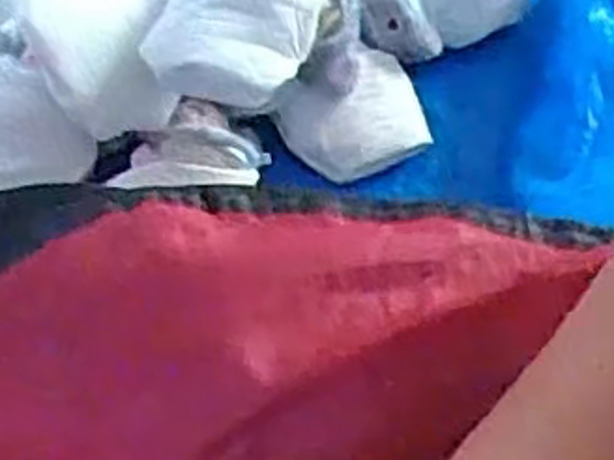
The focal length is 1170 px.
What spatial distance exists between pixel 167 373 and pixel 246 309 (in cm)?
3.2

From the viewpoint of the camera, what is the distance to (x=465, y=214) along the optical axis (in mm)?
412

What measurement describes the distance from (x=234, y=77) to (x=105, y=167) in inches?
5.20

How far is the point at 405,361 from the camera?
0.358 metres

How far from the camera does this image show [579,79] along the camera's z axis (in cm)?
96.7

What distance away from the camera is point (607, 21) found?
1014 mm

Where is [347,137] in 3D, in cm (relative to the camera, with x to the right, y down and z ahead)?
(3.3, -7.6, 96.8)

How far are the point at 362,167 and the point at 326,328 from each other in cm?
63.1

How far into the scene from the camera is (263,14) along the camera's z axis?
34.45 inches

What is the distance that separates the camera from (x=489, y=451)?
31.0 cm

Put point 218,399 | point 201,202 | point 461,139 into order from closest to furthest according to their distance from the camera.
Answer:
1. point 218,399
2. point 201,202
3. point 461,139

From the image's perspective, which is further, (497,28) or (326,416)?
(497,28)

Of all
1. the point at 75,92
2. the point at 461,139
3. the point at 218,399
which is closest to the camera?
the point at 218,399

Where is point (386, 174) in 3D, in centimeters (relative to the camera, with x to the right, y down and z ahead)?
(6.8, -4.7, 100.4)

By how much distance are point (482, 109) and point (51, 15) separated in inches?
14.81

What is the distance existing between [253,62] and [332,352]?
538mm

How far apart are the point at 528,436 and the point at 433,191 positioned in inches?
28.18

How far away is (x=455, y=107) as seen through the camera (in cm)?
101.6

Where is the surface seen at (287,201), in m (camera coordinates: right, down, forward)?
(-0.007, -0.010, 0.408)

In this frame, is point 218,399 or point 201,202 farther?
point 201,202

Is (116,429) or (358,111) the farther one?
(358,111)

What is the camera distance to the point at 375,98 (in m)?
0.985

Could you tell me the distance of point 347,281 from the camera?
1.237 ft
